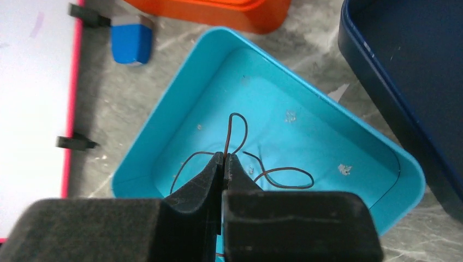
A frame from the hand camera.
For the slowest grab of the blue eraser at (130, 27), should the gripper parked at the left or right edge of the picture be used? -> Right
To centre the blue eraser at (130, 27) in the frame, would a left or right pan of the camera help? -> Left
